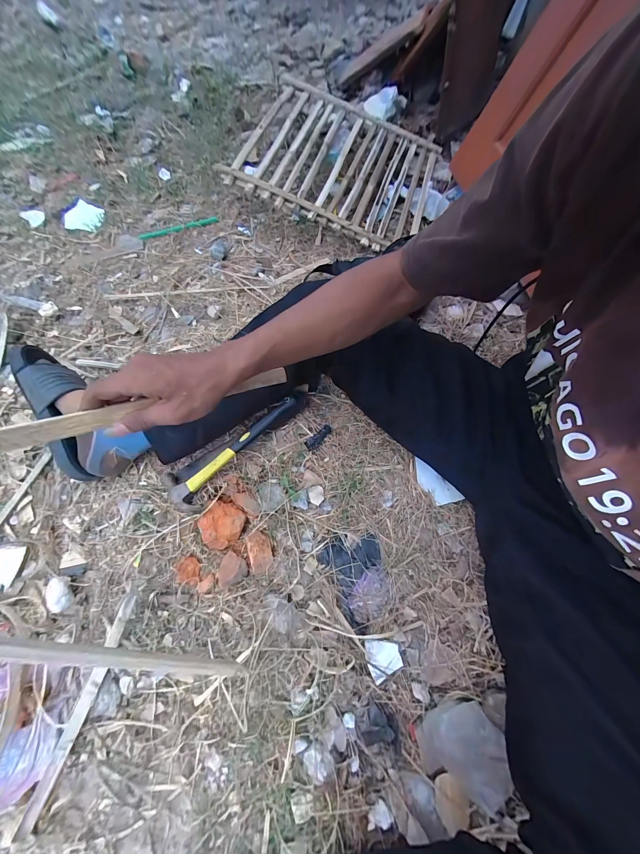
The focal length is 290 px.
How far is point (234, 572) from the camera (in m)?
0.445
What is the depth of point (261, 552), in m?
0.454
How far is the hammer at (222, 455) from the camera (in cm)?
50.1
